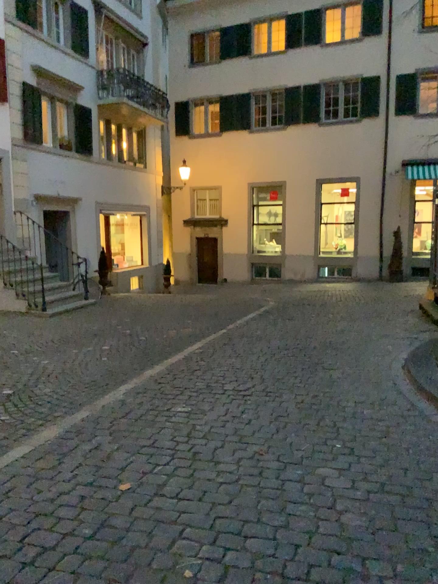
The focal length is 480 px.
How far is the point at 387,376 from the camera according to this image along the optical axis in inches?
194

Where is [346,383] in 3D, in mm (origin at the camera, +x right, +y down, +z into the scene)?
(1275, 968, 4785)

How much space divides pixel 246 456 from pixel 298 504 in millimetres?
653

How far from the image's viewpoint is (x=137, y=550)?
2.23 m

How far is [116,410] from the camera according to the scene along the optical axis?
13.6 feet

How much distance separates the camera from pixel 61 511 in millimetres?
2541

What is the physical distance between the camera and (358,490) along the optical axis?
2.72m

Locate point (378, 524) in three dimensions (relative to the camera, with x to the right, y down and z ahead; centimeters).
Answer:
(80, 119, 240)

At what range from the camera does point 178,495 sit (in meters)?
2.70

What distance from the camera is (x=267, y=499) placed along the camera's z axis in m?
2.64

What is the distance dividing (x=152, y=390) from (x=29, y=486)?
199 centimetres

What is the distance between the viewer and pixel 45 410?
13.6ft

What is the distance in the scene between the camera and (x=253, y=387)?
15.6 feet

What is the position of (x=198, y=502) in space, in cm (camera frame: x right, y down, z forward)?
(-11, 118, 262)

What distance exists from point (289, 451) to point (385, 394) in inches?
62.0
